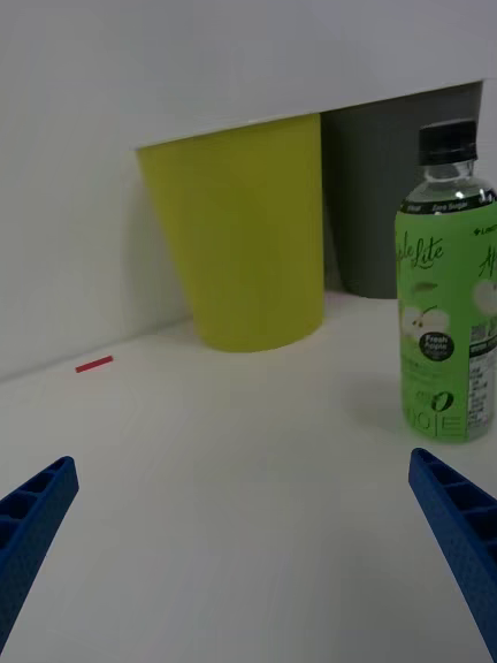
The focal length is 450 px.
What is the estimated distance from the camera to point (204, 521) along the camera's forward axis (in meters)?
0.28

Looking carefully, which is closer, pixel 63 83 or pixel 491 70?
pixel 63 83

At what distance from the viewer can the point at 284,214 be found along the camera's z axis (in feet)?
1.46

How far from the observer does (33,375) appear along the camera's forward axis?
1.826 feet

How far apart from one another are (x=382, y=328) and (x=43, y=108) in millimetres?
443

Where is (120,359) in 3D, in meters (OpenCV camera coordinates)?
(-0.157, 0.035, 0.552)

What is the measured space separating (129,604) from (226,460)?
12.0 cm

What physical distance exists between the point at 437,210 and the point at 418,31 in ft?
1.83

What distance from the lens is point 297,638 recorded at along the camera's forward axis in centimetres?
20.2

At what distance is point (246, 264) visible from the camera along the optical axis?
457 millimetres

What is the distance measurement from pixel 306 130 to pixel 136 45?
243mm

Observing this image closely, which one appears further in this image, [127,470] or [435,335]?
[127,470]

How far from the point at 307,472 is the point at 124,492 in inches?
5.22

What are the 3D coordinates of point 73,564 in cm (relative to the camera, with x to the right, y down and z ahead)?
(-10.7, 14.2, 27.1)

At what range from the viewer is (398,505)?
265 millimetres

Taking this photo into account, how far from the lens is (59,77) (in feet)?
1.61

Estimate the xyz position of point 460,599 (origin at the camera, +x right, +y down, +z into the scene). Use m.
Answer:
(0.098, 0.123, 0.205)

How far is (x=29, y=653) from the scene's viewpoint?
222 millimetres

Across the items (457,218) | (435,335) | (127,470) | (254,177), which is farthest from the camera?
(254,177)

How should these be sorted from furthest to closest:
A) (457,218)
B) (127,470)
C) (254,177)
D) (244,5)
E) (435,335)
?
(244,5) → (254,177) → (127,470) → (435,335) → (457,218)

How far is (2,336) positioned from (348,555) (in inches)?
18.77

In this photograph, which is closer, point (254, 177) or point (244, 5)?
point (254, 177)

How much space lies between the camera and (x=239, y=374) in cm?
46.1
